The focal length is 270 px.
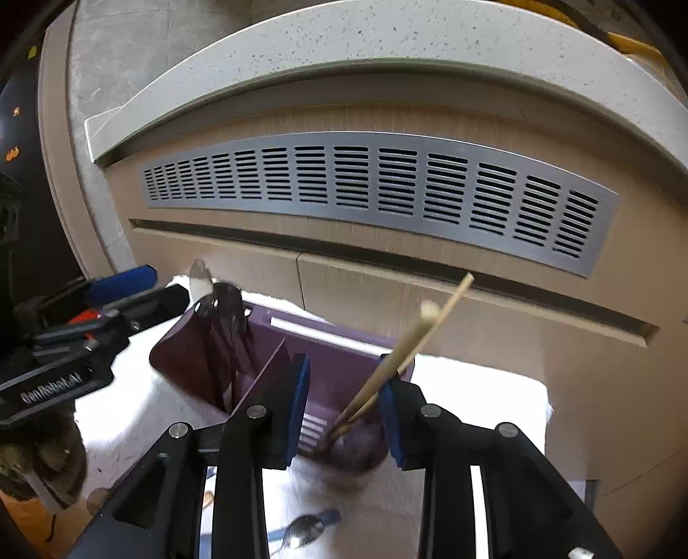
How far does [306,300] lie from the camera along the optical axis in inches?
12.48

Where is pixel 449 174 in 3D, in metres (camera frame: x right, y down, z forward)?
(0.076, -0.084, 0.166)

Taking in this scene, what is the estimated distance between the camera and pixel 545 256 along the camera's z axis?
0.164 meters

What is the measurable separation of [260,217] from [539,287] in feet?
0.908

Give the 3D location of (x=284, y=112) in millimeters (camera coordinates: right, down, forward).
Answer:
(-49, -151, 182)

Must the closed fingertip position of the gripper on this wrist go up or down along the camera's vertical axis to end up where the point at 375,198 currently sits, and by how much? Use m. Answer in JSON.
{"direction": "up", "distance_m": 0.110}

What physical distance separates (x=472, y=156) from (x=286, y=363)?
20.3 centimetres

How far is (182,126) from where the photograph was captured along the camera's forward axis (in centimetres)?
22.5

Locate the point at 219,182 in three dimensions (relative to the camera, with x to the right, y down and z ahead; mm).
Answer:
(-136, -121, 254)

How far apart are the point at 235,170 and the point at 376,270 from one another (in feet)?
0.578

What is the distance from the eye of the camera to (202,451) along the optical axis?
0.062 metres

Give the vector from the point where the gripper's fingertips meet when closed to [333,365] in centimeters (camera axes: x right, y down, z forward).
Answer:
(-0.8, 1.6, 5.5)

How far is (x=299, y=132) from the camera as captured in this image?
0.189 metres

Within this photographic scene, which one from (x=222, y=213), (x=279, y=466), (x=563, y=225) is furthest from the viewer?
(x=222, y=213)

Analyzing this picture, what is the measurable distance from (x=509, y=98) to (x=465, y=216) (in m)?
0.098

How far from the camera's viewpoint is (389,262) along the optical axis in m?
0.250

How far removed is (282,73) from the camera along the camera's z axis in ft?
0.466

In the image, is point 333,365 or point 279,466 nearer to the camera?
point 279,466

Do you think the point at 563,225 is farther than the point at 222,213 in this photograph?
No

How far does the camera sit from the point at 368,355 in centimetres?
16.6

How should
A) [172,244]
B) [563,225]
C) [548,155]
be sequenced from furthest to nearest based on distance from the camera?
[172,244] → [563,225] → [548,155]

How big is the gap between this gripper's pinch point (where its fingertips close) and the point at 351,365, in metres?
0.049

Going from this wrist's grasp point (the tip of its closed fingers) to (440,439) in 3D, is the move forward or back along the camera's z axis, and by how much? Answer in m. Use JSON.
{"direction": "back", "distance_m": 0.066}

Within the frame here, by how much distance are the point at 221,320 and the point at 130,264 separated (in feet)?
1.640

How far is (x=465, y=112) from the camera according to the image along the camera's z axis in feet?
0.436

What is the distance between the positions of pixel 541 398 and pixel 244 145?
406 millimetres
